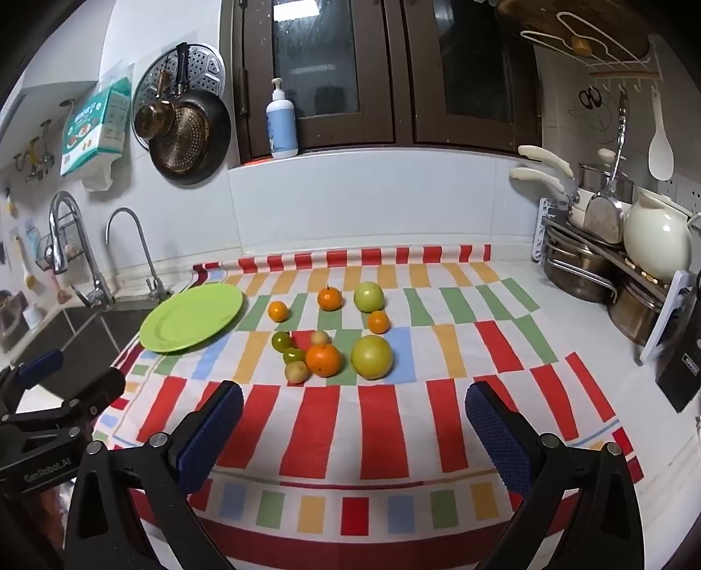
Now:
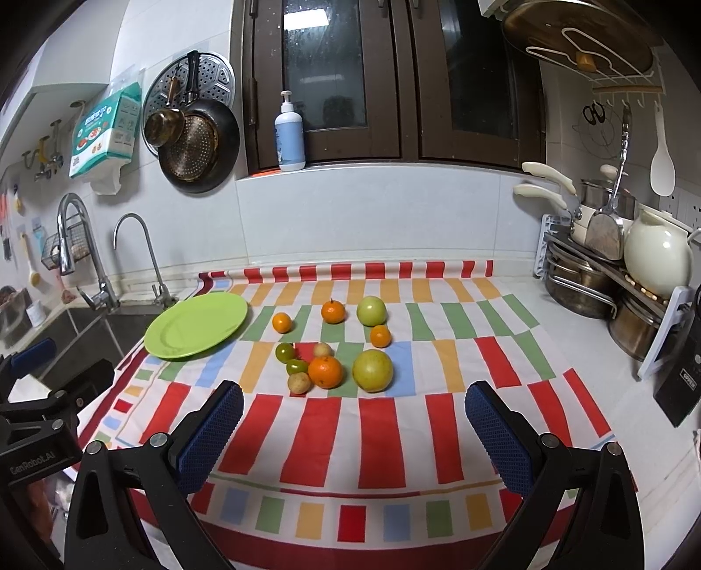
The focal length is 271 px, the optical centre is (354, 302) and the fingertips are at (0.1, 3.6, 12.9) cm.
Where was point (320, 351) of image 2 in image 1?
[317, 339]
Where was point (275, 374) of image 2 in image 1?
[272, 363]
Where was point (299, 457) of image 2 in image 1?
[298, 448]
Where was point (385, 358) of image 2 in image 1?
[384, 344]
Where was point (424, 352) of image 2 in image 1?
[424, 338]
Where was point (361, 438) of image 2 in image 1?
[361, 427]
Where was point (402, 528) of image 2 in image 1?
[406, 520]
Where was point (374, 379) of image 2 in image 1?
[373, 366]
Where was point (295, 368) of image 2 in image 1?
[292, 357]
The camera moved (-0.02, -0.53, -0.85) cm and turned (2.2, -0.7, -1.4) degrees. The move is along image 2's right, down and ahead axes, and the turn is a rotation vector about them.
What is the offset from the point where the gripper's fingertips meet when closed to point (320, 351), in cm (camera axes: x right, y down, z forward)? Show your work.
Same point in image 1: (317, 339)
Lens distortion: small
Corrected for the turn = (317, 339) rotated by (-2.2, 0.7, 1.4) degrees = (319, 349)
Shift in y = 349 − 351 = -2 px, too small to triangulate
Depth ≈ 36.0 cm
Right of the camera ≈ -4.7 cm
Down from the camera ≈ 6.7 cm
Offset = (right, down, depth) − fingertips = (-4.7, 6.7, 36.0) − (0.1, 3.6, 12.9) = (-4.8, 3.1, 23.1) cm
Between the fingers? no
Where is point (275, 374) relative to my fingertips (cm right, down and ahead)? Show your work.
Same point in image 1: (272, 363)
Lens distortion: small
Corrected for the turn = (272, 363) rotated by (-2.2, 0.7, 1.4) degrees = (273, 372)
Shift in x = 273 − 275 = -2 px, too small to triangulate
Depth ≈ 34.8 cm
Right of the camera ≈ -10.7 cm
Down from the camera ≈ 9.8 cm
Offset = (right, down, depth) − fingertips = (-10.7, 9.8, 34.8) − (0.1, 3.6, 12.9) = (-10.8, 6.2, 21.9) cm
Between the fingers? no
